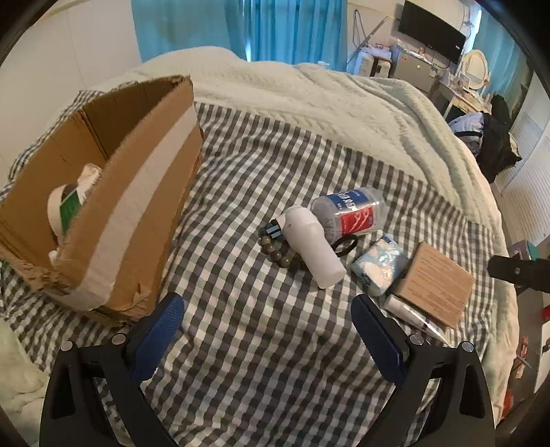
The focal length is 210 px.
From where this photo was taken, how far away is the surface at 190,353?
about 17.6 cm
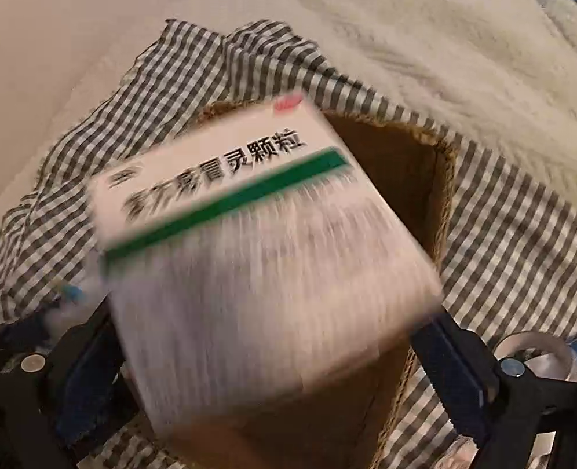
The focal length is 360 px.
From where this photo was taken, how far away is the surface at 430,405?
about 27.9 cm
